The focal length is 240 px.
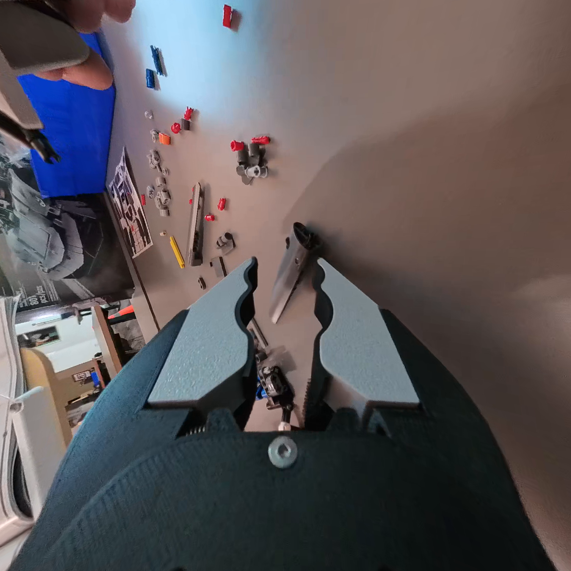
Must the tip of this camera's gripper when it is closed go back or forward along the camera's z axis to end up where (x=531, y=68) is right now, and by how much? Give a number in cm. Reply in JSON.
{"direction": "back", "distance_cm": 7.6}

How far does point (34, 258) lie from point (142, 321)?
0.222m

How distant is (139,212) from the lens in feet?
1.268

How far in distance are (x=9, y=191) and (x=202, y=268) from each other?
1.554ft

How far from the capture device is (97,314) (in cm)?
145.4

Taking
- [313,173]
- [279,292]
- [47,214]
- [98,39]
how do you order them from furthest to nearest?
1. [47,214]
2. [98,39]
3. [279,292]
4. [313,173]

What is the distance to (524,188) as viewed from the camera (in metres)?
0.083

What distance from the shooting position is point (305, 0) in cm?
12.1

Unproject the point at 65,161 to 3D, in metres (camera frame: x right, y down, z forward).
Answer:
(-0.372, -0.210, 0.405)

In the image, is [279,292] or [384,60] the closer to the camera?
[384,60]

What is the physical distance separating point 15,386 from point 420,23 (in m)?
0.428

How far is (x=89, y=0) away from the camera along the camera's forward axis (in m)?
0.125

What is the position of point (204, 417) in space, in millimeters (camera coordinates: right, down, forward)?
(-22, 35, 64)

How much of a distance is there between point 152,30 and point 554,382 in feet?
1.274

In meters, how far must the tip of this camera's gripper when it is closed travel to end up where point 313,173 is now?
0.054

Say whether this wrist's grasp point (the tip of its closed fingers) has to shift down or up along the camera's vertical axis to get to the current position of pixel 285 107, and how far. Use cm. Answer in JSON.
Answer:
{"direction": "up", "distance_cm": 9.1}

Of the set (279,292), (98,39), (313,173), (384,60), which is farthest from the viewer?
(98,39)

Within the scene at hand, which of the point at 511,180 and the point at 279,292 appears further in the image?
the point at 279,292

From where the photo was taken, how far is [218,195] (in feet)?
0.713

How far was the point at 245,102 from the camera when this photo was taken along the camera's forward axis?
0.166 metres

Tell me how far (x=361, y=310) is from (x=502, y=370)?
0.065m

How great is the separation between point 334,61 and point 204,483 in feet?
0.554

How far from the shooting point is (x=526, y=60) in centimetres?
7.6

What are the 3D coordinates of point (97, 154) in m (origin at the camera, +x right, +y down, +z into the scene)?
(-0.332, -0.232, 0.423)

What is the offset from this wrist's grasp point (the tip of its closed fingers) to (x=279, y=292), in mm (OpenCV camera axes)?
(-4, 20, 23)

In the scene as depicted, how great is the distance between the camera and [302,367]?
0.189 m

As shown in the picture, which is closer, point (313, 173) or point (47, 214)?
point (313, 173)
